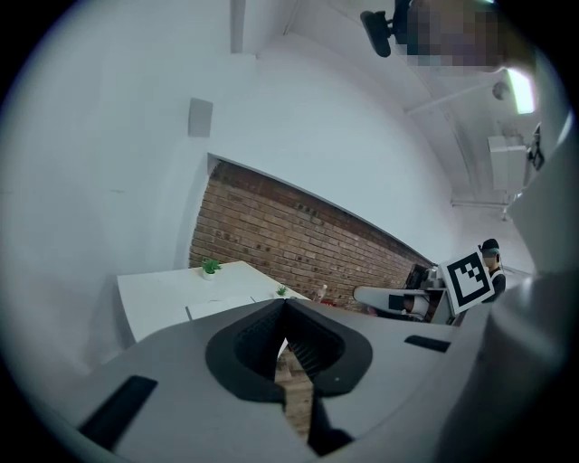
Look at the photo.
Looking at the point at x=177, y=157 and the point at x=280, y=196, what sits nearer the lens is the point at x=177, y=157.
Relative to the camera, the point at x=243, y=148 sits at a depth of 30 inches.
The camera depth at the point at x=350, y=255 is 52 inches.
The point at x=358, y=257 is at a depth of 53 inches.
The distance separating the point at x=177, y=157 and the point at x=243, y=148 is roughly 16 inches.
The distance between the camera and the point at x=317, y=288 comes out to 50 inches.
